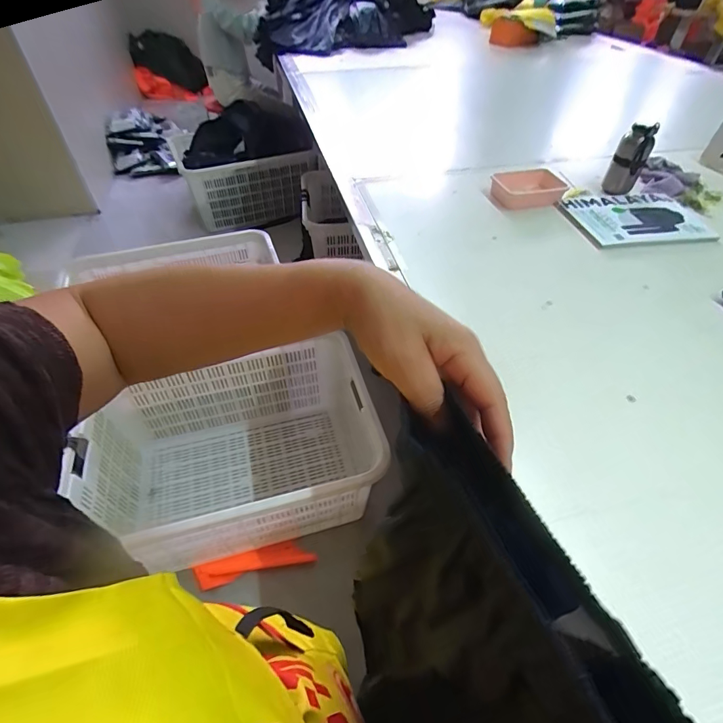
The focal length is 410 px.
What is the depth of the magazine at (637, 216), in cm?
101.6
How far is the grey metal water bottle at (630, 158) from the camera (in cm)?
107.1
